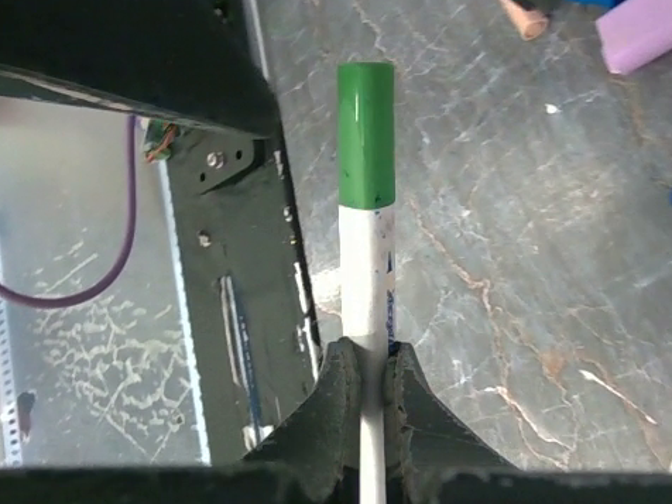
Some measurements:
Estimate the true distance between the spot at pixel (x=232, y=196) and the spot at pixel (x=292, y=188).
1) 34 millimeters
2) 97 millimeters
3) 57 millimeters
3)
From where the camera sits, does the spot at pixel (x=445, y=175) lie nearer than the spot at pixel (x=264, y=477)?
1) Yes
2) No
2)
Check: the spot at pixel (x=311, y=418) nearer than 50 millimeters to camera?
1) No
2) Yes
1)
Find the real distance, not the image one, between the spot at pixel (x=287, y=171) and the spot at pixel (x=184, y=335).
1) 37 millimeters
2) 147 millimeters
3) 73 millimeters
2)
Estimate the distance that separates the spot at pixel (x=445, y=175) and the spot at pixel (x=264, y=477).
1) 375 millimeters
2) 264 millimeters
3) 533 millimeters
2)
